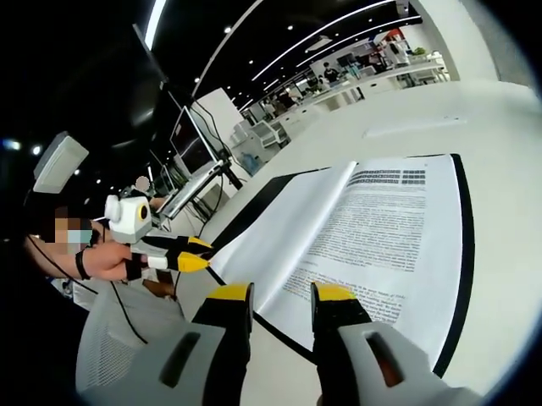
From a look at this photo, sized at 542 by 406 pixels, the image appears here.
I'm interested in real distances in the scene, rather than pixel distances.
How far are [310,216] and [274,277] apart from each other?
10.7 cm

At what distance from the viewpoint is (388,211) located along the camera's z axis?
184 millimetres

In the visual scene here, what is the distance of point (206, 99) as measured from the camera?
386.0 centimetres

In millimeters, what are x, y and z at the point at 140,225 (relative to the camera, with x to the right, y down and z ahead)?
(-221, 29, 221)

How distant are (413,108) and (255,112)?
5567 millimetres

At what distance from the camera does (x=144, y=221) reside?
0.235 m

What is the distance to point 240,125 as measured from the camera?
142.81 inches

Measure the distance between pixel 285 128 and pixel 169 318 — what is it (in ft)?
10.214

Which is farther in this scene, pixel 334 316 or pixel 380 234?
pixel 380 234

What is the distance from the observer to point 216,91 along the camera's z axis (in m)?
4.007

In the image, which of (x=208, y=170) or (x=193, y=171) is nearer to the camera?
(x=208, y=170)

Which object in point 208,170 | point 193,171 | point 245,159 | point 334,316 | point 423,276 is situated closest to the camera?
point 334,316

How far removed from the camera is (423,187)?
17.2cm

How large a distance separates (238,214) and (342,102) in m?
3.215

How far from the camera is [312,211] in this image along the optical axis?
0.922ft

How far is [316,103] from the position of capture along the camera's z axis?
2.315 meters

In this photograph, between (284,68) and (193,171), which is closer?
(193,171)

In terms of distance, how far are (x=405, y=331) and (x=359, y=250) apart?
0.101 m

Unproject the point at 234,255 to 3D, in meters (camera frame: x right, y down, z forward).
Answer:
(-0.084, 0.090, 0.320)

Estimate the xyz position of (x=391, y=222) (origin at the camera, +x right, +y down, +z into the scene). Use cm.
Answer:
(12.5, 1.6, 17.0)

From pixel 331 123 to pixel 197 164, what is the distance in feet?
2.001

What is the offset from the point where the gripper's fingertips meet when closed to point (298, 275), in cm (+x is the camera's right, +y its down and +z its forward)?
(1.8, 1.6, 6.8)

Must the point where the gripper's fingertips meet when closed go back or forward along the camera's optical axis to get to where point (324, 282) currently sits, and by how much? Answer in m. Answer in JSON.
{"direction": "forward", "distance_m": 0.040}

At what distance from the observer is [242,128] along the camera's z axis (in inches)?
142.70

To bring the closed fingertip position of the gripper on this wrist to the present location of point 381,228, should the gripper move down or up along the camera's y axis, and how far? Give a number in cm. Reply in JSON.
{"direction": "up", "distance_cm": 3.8}

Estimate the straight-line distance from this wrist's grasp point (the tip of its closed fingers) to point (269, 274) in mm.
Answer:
103

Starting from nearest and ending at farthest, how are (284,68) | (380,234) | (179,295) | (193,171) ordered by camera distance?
(380,234)
(179,295)
(193,171)
(284,68)
